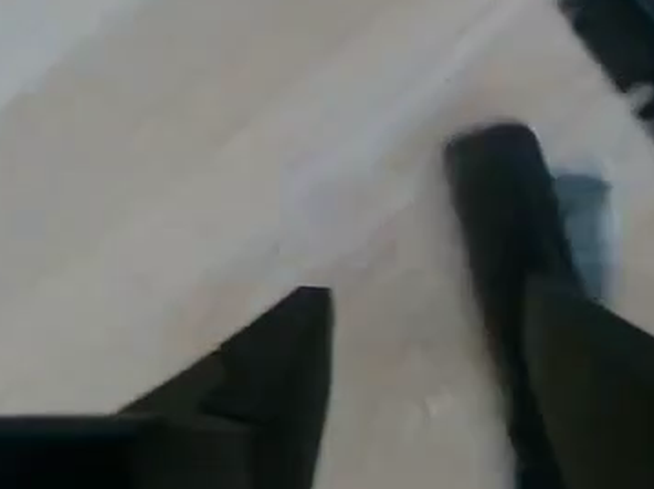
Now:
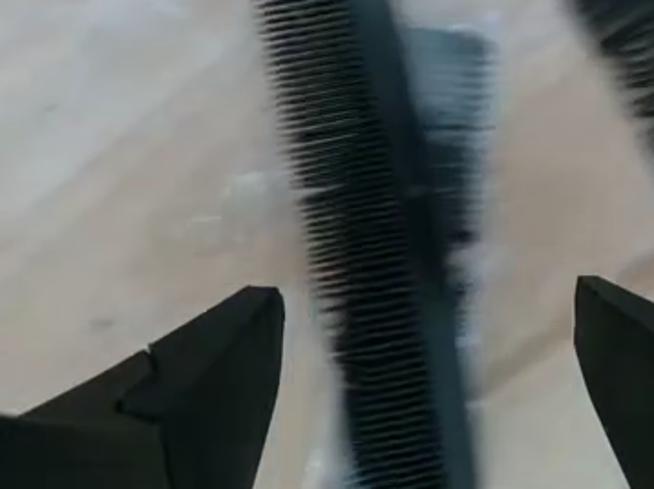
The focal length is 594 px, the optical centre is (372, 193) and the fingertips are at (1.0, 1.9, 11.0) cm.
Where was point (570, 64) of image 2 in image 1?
out of view
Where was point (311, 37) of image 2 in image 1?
[482, 181]
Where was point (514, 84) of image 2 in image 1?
[631, 214]
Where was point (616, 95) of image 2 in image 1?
out of view
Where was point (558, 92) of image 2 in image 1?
out of view
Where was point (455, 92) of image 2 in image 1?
[588, 219]
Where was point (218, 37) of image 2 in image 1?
[408, 188]
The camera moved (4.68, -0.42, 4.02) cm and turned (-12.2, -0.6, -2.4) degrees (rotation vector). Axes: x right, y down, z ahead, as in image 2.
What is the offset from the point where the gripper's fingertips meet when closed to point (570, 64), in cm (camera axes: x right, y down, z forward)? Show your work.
Match in image 1: out of view, so can't triangulate
Depth by eye ≈ 13.1 cm
Right of the camera = (x - centre x) × depth / focal length = (570 - 372) × 13.1 / 594 = 4.4 cm
Down from the camera = (y - centre y) × depth / focal length = (64 - 193) × 13.1 / 594 = -2.8 cm
From the fingertips = (right, down, depth) - fingertips = (4.4, -2.8, 13.1) - (1.0, 1.9, 11.0) = (3.4, -4.7, 2.1) cm
Would the fingertips close on that exact spot? no
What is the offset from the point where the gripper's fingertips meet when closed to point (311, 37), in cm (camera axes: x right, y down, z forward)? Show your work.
Match in image 1: (482, 181)
Lens distortion: small
With the camera's turn undone = (482, 181) rotated by (12.2, 0.6, 2.4) degrees = (495, 57)
Disparity in x = 495 - 311 = 184 px
Pixels from centre = 495 - 372 = 123 px
Depth = (focal length × move right - pixels from centre × move ahead) / disparity = (594 × 4.68 - 123 × 4.02) / 184 = (2779.92 - 494.46) / 184 = 2285.46 / 184 = 12.4 cm
Right of the camera = (x - centre x) × depth / focal length = (311 - 372) × 12.4 / 594 = -1.3 cm
Down from the camera = (y - centre y) × depth / focal length = (37 - 193) × 12.4 / 594 = -3.3 cm
From the fingertips = (right, down, depth) - fingertips = (-1.3, -3.3, 12.4) - (1.0, 1.9, 11.0) = (-2.3, -5.2, 1.4) cm
Would the fingertips close on that exact spot? no
